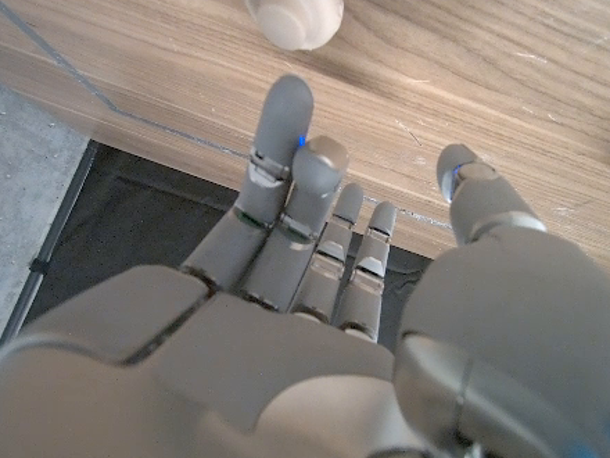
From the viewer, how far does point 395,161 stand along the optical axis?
30.0cm

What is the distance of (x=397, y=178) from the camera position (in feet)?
1.10

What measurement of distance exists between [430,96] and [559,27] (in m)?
0.08

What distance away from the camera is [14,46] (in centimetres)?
37.8

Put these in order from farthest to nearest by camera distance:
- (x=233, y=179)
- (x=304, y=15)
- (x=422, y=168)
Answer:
(x=233, y=179) → (x=422, y=168) → (x=304, y=15)

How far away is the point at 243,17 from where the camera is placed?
0.20m

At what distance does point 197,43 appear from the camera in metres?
0.24

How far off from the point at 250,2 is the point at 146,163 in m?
0.65

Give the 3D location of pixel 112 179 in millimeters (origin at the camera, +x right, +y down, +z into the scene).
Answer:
(-413, -98, 725)

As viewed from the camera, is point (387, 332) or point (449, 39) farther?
point (387, 332)

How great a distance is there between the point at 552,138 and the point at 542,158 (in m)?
0.03

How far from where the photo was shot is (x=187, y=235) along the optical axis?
0.69m

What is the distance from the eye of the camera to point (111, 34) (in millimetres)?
277

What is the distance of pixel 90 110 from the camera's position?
0.50 m

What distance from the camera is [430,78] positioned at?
18.5 centimetres

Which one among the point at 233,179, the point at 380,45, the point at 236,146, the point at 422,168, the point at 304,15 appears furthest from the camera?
the point at 233,179

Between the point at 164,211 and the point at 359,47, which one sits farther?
the point at 164,211

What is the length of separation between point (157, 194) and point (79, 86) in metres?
0.30

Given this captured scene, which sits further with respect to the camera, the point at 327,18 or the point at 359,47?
the point at 359,47

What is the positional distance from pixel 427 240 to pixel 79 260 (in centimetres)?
71.5

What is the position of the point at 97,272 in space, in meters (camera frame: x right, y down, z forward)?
(-0.431, 0.086, 0.697)

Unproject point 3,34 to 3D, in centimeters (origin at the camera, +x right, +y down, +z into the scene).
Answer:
(-30.4, -18.3, 35.6)

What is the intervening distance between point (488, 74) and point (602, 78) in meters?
0.05
